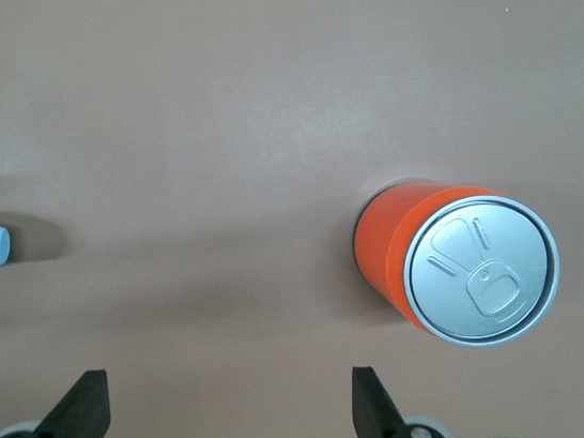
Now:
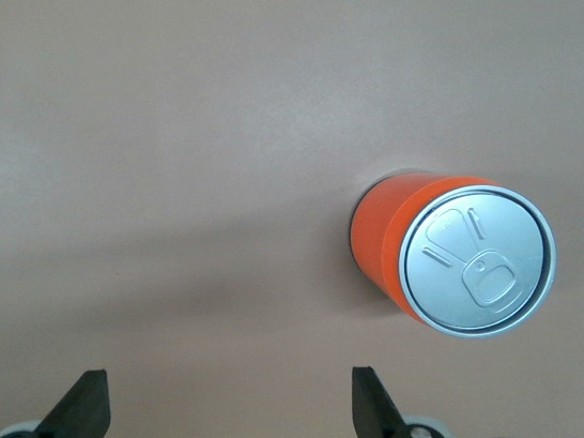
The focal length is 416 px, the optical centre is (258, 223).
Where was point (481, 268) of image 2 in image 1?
[486, 277]
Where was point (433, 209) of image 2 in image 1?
[438, 218]
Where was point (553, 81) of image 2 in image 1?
[557, 94]
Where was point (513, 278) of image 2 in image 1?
[517, 288]
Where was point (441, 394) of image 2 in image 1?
[443, 403]
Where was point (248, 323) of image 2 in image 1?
[251, 329]
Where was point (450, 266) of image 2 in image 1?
[455, 275]
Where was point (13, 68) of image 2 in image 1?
[23, 72]
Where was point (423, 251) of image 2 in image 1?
[427, 259]
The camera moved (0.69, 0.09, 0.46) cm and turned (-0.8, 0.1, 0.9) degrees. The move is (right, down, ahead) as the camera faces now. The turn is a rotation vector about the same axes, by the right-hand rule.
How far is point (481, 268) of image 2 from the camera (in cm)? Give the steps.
Match in image 1: (486, 277)
Lens distortion: small
With the camera's turn undone = (486, 277) rotated by (0.8, -0.1, -0.9) degrees = (485, 267)
Disparity in x = 485 - 481 = 4 px, too small to triangulate
Depth by eye ~ 43.6 cm
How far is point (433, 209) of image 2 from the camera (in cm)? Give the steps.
Match in image 1: (438, 218)
Lens distortion: small
With the camera's turn undone = (438, 218) rotated by (0.8, -0.1, -0.9) degrees = (437, 209)
Disparity in x = 437 - 433 = 4 px, too small to triangulate
Depth by eye ~ 42.9 cm
